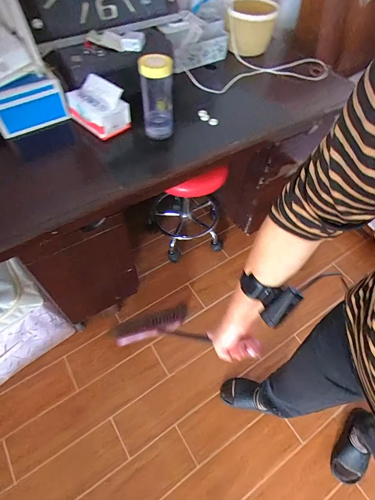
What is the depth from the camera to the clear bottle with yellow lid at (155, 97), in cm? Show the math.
Edges: (155, 53), (155, 140)
Real size across the view ≈ 21.9 cm
Size in pixels = 140 - 53 = 87 px
Focal length ≈ 290 px
Depth = focal length · real size / size in pixels = 290 · 21.9 / 87 = 73.0 cm
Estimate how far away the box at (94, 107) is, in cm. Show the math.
Edges: (74, 90), (127, 130)
Real size across the view ≈ 17.9 cm
Size in pixels = √((127 - 74)² + (130 - 90)²) = 66 px
Depth = focal length · real size / size in pixels = 290 · 17.9 / 66 = 78.7 cm
